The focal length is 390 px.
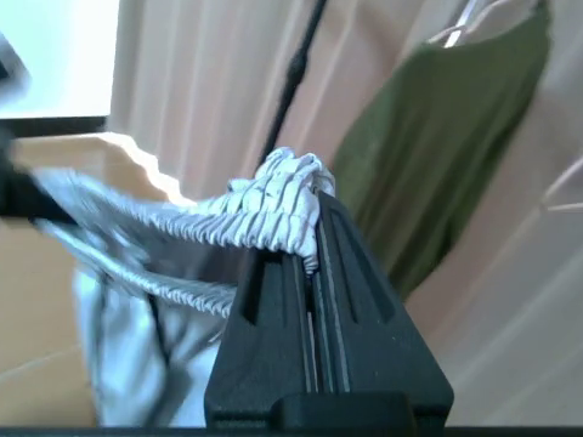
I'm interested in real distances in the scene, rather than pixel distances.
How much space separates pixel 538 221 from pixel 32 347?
1095 millimetres

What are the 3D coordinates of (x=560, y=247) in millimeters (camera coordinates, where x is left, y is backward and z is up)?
(-421, -629, -45)

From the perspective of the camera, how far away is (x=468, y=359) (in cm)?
78.9

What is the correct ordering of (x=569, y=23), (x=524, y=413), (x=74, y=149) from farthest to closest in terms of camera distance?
(x=74, y=149)
(x=524, y=413)
(x=569, y=23)

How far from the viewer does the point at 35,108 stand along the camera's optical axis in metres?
1.695

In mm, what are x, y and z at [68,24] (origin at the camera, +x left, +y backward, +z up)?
(848, -1446, 738)

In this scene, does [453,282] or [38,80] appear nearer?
[453,282]

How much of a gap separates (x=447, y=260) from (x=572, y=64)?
0.370 meters

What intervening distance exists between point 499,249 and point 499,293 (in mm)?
83

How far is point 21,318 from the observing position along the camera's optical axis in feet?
3.147

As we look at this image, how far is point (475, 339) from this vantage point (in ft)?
2.519

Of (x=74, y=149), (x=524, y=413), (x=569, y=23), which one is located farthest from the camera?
(x=74, y=149)

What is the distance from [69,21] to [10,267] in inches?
37.88

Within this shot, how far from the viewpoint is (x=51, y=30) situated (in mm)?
1472

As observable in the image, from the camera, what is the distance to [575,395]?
0.680 m

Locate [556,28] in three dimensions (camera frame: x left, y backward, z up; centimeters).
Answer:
(-36.3, -55.0, 26.1)

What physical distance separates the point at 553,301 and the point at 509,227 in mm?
138

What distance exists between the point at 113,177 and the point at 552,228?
1.354m

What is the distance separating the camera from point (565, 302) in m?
0.646

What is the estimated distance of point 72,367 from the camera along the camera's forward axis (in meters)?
0.916

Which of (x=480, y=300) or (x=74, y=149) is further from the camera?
(x=74, y=149)

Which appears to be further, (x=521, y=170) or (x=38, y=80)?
(x=38, y=80)

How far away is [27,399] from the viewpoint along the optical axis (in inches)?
32.62
